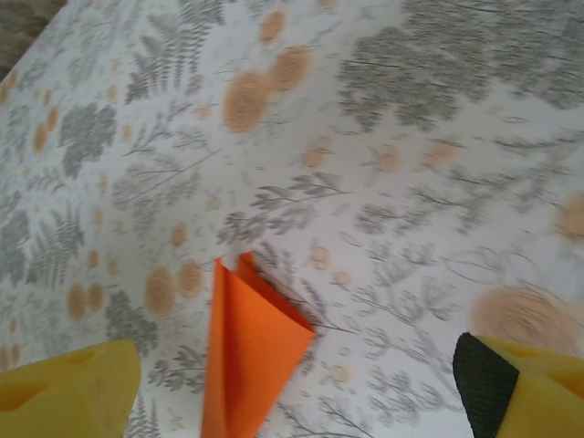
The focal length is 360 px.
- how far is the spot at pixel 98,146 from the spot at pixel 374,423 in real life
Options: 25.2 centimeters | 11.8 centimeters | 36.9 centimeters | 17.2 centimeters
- 36.9 centimeters
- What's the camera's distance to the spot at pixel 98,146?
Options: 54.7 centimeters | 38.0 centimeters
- 38.0 centimeters
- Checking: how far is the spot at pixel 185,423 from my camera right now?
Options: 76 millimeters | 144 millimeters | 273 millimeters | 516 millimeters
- 273 millimeters
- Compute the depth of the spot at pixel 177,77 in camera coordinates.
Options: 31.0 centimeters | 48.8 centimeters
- 31.0 centimeters
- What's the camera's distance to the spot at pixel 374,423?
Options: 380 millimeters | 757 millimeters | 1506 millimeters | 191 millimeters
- 191 millimeters
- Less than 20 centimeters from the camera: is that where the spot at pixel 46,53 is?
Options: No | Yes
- No
